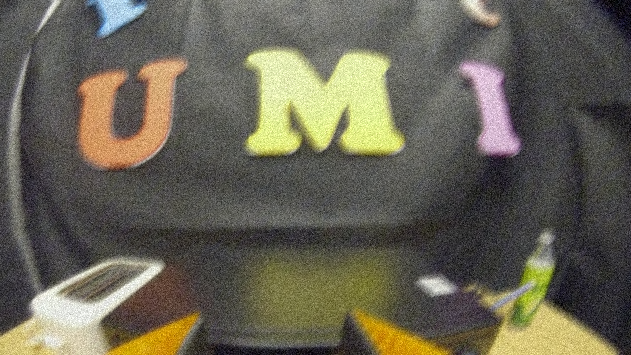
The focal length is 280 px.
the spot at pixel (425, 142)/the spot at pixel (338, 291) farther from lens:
the spot at pixel (425, 142)
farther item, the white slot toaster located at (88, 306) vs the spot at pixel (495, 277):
the spot at pixel (495, 277)
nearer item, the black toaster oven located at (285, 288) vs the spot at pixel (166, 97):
the black toaster oven located at (285, 288)
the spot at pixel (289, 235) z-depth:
544 mm
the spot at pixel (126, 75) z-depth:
535 mm
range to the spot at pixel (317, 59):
608 mm
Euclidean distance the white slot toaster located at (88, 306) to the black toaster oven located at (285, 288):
213 mm
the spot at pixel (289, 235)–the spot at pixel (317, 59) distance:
468 mm
